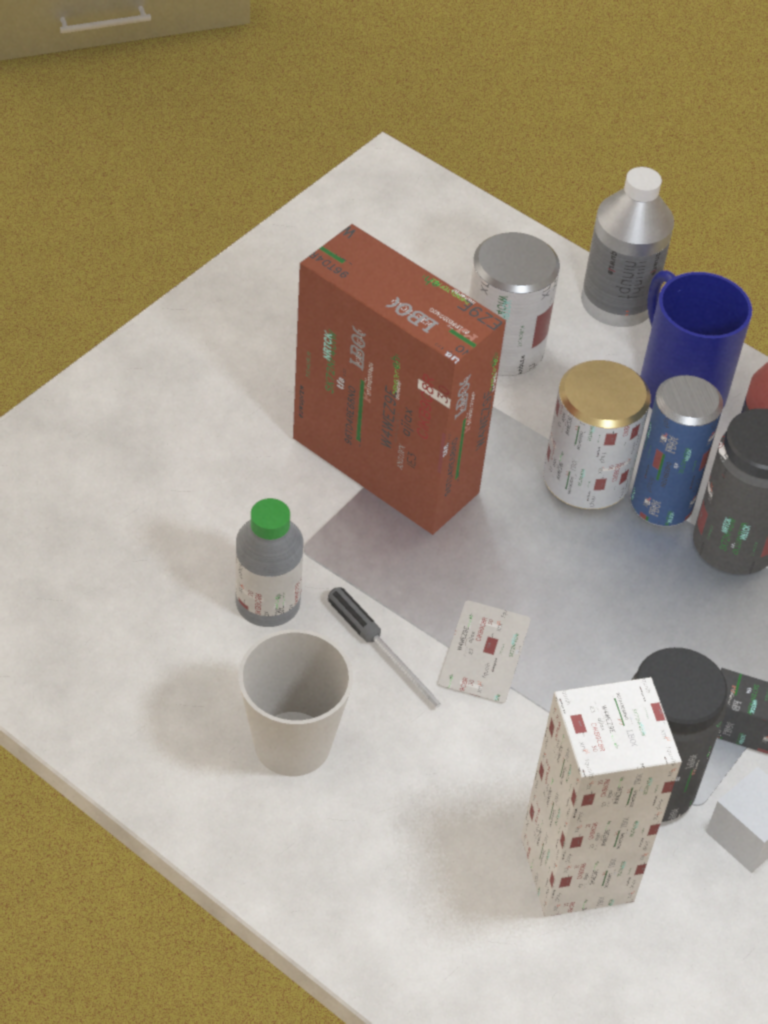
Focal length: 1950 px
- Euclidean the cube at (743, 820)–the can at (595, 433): 0.3m.
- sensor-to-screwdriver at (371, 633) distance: 1.5m.
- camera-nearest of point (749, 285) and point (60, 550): Point (60, 550).
